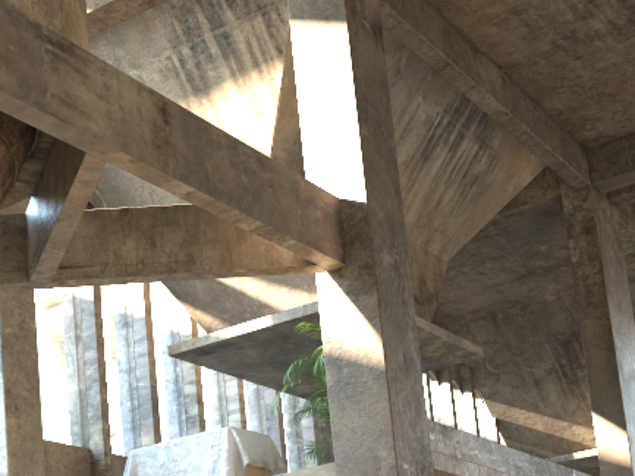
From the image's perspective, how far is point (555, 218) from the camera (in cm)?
1987

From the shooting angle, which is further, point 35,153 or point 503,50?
point 503,50

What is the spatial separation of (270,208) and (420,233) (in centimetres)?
673

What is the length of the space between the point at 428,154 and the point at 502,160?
1724 mm

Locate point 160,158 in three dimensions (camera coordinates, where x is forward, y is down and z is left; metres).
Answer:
(9.67, -0.56, 1.15)

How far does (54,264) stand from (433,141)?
6907 millimetres

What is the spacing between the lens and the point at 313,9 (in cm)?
1280

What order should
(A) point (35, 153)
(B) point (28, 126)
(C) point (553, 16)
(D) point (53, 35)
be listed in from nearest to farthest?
(D) point (53, 35), (B) point (28, 126), (A) point (35, 153), (C) point (553, 16)

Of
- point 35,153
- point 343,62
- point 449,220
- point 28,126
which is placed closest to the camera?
point 28,126

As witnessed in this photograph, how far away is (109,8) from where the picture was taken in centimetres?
1440

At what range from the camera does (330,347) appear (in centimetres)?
1166

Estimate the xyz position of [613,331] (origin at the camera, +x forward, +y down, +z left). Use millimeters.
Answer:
(18075, 1303, -4090)

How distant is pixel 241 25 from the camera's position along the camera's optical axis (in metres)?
14.2

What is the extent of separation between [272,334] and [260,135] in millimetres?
2246

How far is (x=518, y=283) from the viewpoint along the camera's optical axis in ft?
73.6

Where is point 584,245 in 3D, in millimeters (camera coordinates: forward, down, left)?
(18611, 132, -3744)

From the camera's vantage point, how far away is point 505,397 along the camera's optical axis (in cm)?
2476

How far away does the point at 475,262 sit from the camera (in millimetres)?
21281

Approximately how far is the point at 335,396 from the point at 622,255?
905 centimetres

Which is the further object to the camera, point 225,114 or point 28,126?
point 225,114

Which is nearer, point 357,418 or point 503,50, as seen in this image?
point 357,418

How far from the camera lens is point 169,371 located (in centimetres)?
5661

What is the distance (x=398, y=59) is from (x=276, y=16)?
2.04 m
